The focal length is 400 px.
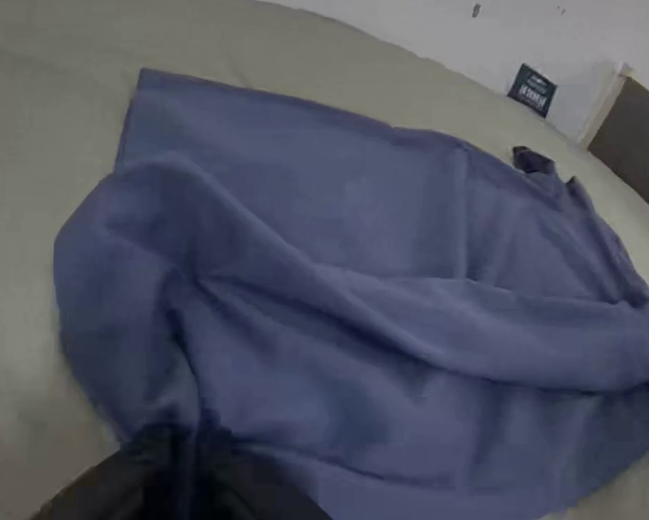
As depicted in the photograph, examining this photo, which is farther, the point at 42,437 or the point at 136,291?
the point at 136,291

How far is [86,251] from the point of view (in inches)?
5.13

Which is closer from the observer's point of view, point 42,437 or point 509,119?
point 42,437

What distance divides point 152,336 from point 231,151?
0.446 feet

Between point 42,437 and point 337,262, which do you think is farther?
point 337,262

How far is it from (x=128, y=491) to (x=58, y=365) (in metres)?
0.071

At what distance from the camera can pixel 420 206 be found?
0.266m

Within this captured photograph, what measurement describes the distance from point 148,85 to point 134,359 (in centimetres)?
21.5

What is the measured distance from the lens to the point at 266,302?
155 millimetres

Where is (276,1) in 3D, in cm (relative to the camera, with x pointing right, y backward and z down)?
(-7.2, -84.1, -63.0)

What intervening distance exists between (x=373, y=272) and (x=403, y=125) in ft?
0.849

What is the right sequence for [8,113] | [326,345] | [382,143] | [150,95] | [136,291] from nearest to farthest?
[136,291]
[326,345]
[8,113]
[150,95]
[382,143]

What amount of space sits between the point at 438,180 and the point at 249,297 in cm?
19.7

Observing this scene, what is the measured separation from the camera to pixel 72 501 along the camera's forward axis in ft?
0.192

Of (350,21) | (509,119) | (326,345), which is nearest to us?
(326,345)

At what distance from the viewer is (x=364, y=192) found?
0.823ft

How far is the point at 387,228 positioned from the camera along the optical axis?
0.238 meters

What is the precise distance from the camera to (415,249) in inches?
9.37

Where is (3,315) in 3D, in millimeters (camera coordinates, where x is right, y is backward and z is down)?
(-118, -112, 22)

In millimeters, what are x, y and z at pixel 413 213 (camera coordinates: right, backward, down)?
(59, -258, -29)

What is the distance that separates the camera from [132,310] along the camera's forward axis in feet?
0.412

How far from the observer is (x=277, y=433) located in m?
0.130
